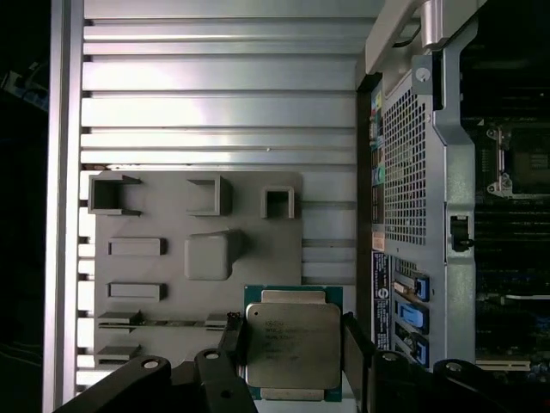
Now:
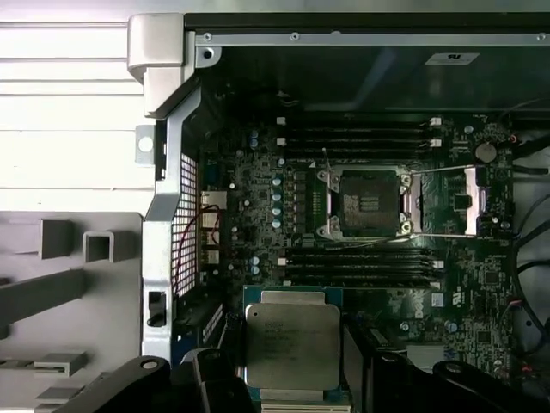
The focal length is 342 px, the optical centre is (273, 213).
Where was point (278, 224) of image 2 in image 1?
hidden
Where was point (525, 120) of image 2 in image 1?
out of view
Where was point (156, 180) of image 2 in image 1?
[434, 109]
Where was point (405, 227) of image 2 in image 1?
out of view
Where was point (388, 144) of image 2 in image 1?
out of view
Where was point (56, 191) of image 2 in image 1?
[210, 151]
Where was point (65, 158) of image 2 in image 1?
[220, 118]
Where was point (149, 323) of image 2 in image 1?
[453, 248]
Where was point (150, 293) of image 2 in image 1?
[452, 218]
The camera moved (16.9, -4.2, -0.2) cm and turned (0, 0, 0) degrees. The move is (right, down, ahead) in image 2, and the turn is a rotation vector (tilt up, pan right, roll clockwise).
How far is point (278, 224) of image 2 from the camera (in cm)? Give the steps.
In image 1: hidden, so can't triangulate
Depth by eye: about 33.0 cm
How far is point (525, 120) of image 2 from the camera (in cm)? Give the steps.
In image 1: out of view, so can't triangulate
Depth by eye: about 34.5 cm
